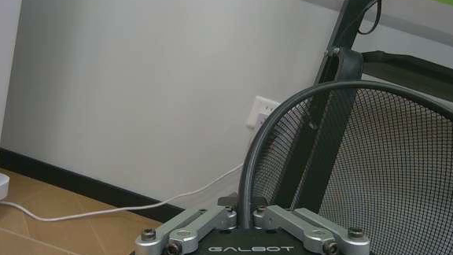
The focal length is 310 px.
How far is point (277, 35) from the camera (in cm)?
77.5
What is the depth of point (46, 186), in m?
0.882
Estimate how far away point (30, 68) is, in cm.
84.9
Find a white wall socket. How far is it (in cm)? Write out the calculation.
Location: (263, 106)
Edges: (256, 129), (267, 99)
Apparent span = sqrt((267 - 256)^2 + (129 - 99)^2) = 32 px
Physical span: about 8.3 cm
Depth = focal length * physical span / apparent span = 310 * 8.3 / 32 = 80.4 cm
